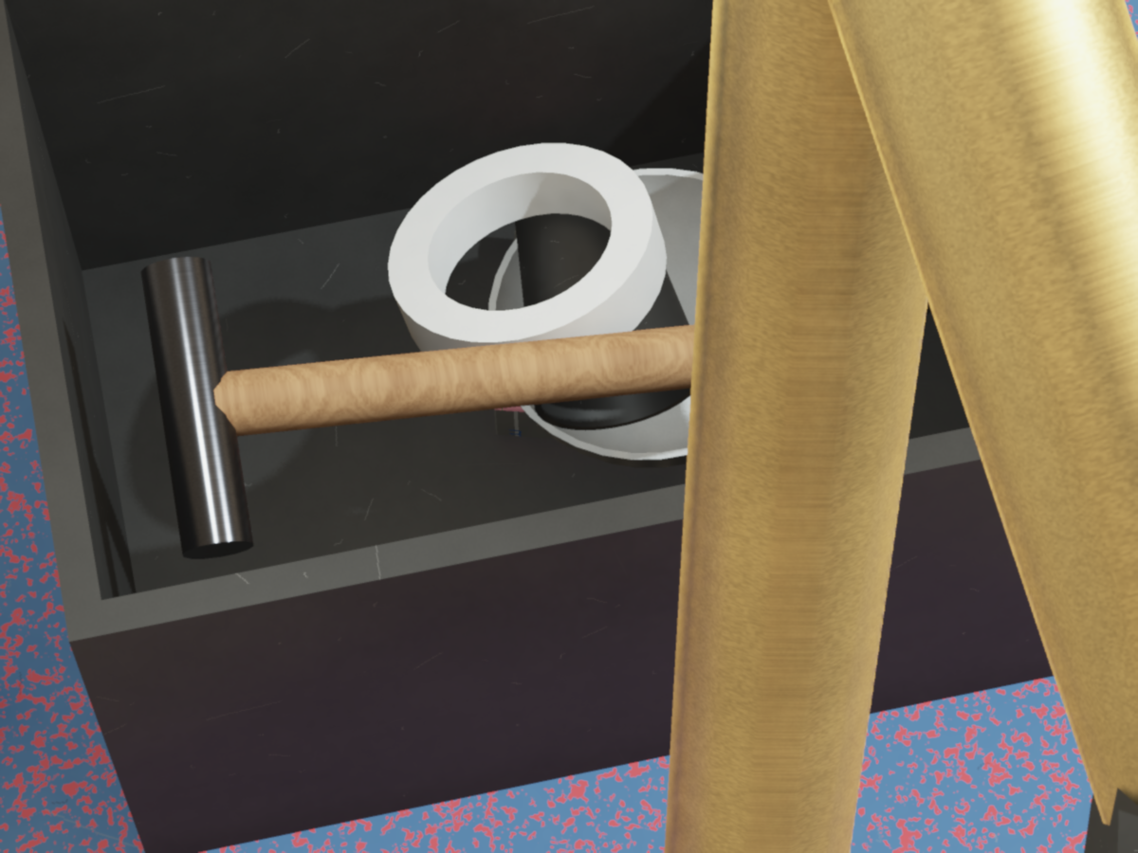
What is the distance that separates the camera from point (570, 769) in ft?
4.44

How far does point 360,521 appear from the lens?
1414 mm

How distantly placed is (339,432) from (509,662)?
22.2 cm

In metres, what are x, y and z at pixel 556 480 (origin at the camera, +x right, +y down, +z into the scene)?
(-0.006, 0.024, 1.422)

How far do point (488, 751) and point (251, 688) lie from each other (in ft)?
0.45

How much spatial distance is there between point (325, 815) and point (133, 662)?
18.9 cm

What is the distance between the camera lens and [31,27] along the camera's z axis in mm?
1312

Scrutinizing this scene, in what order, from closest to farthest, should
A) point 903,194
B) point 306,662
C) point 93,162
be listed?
point 903,194 < point 306,662 < point 93,162

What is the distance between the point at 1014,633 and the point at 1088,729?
0.61 m

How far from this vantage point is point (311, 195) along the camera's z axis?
1463mm

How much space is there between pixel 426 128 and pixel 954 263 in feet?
2.46

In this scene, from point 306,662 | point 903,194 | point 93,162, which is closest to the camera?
point 903,194

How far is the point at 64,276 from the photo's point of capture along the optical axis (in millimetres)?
1332

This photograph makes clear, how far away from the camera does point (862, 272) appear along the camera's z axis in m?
0.81

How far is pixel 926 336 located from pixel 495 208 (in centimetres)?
23.0

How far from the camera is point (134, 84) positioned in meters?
1.36

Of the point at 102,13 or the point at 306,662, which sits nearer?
the point at 306,662

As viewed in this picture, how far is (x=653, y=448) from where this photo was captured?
4.551 ft

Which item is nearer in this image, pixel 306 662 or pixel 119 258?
pixel 306 662

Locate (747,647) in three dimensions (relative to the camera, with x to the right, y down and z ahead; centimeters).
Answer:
(5.2, 6.4, 94.4)

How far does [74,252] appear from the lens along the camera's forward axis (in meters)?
1.44

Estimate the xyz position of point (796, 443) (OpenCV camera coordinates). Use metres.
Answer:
(0.060, 0.004, 0.867)
